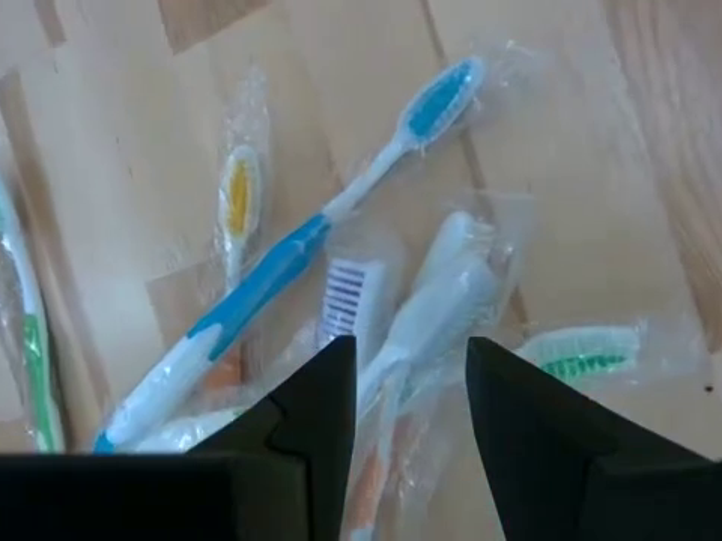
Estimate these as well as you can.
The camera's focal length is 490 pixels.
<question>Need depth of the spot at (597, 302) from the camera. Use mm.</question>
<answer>138</answer>
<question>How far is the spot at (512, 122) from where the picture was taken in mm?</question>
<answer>140</answer>
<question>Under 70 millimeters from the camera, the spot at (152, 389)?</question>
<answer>no</answer>
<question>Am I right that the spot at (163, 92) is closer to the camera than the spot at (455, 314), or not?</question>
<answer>no</answer>
